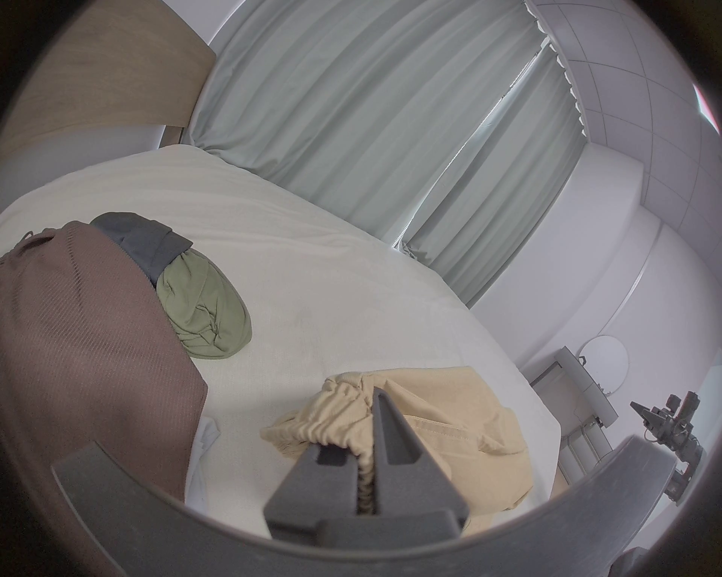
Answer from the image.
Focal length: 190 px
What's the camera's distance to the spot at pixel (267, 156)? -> 31.5 inches.
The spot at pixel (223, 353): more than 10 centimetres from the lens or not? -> Yes.
